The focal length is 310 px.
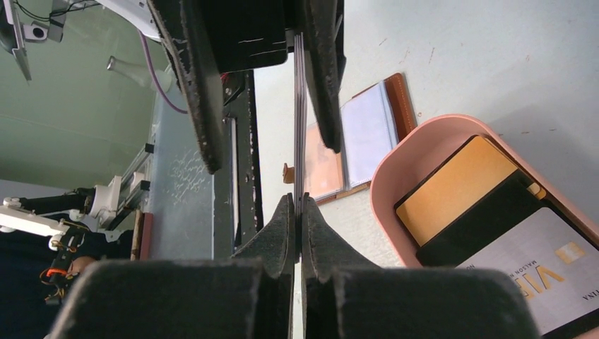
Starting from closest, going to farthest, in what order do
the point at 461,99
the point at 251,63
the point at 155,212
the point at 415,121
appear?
1. the point at 251,63
2. the point at 461,99
3. the point at 415,121
4. the point at 155,212

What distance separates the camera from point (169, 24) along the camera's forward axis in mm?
105

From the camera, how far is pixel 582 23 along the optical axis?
0.202m

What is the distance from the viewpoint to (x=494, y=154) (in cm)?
20.6

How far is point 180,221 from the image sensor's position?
0.636m

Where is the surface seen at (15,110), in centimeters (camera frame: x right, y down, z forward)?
(-129.5, -26.7, 136.0)

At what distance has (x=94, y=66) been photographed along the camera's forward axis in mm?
1257

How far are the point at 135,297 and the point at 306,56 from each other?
106mm

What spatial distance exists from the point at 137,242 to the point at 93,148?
123.3cm

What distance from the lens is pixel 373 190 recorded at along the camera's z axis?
0.245m

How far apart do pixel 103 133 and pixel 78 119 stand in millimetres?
134

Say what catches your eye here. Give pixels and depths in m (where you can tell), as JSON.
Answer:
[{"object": "card holder", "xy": [367, 134], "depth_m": 0.303}, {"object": "dark credit card", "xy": [299, 127]}]

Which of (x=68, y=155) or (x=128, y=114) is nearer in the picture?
(x=128, y=114)

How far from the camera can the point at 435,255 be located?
0.219m

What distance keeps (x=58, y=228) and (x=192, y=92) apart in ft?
3.732

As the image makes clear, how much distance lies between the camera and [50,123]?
145.7 centimetres

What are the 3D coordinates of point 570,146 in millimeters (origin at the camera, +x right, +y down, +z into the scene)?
(171, -15, 192)

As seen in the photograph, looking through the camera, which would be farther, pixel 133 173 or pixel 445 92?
pixel 133 173
